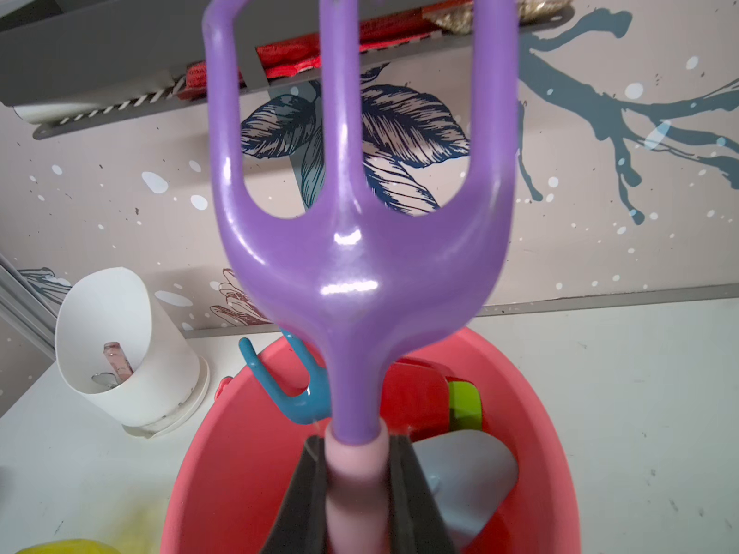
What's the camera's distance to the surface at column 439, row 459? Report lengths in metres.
The camera is 0.208m from the surface at column 439, row 459.
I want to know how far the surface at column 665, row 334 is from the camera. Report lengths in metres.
0.393m or so.
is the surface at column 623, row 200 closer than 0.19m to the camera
No
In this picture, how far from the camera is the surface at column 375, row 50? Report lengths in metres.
Roughly 0.203m from the viewpoint.
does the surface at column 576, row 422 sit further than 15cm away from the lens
Yes
